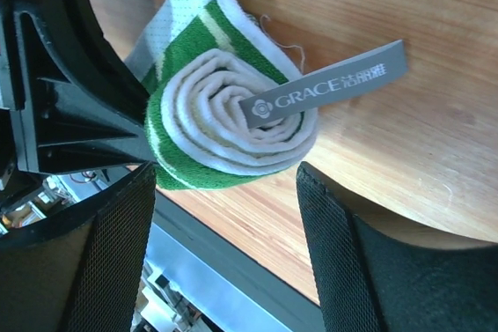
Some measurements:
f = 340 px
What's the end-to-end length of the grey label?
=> 5.8 centimeters
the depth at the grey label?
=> 11.7 centimeters
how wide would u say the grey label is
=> 1.2 centimeters
